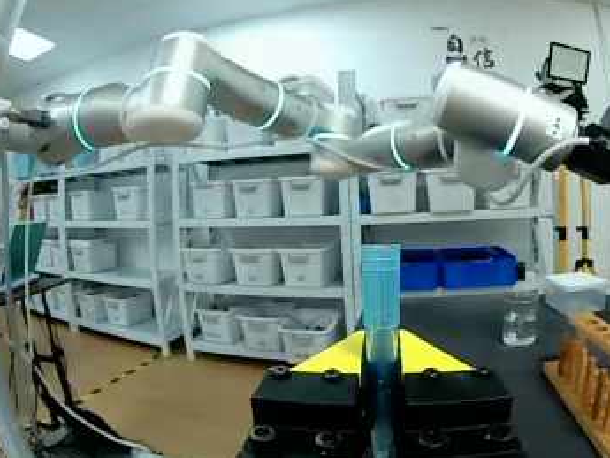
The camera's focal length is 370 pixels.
Range to the spot at <472, 218>, in m?

Roughly 1.83 meters from the viewpoint.

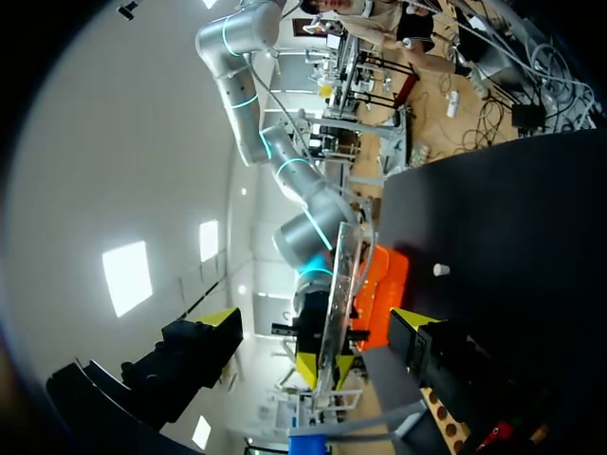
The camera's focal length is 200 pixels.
Range to the spot at <274, 372>, in m?

Roughly 4.61 meters from the viewpoint.

